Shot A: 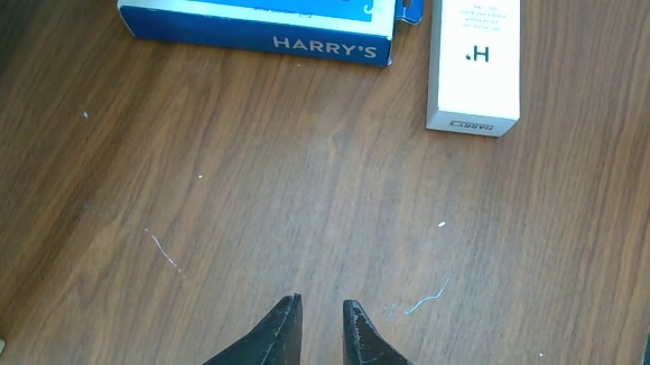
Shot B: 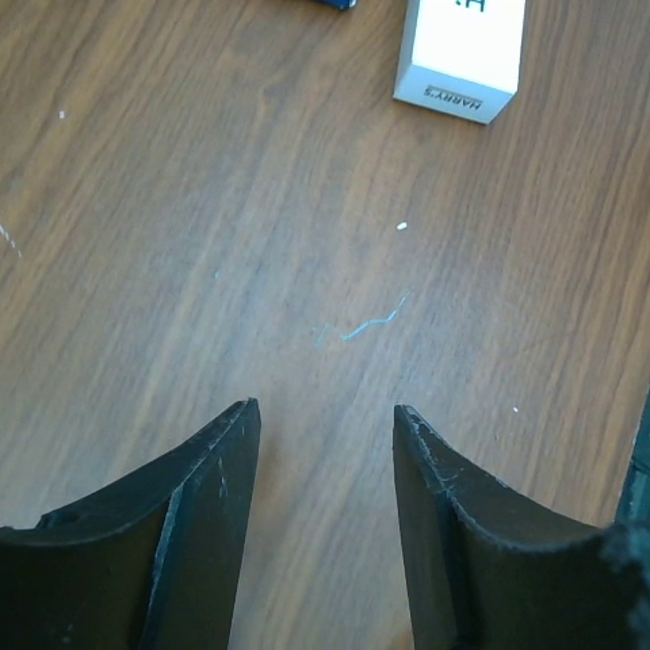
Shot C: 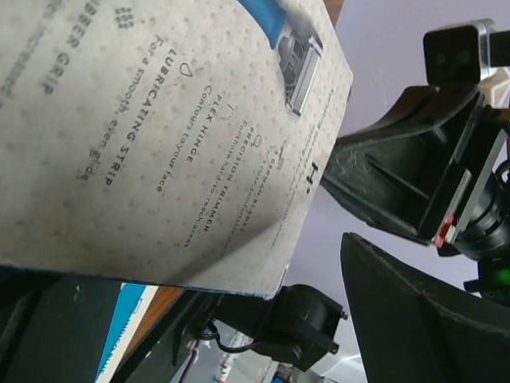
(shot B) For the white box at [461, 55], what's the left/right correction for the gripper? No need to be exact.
Roughly 6 cm right.
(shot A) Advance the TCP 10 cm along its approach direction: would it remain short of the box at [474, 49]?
yes
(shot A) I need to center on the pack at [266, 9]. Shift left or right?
left
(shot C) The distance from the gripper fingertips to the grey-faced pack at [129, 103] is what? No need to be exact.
That's about 8 cm.
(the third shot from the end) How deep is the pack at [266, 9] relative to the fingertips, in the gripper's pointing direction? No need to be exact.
24 cm or so.
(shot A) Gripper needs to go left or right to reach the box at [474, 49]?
The answer is right.
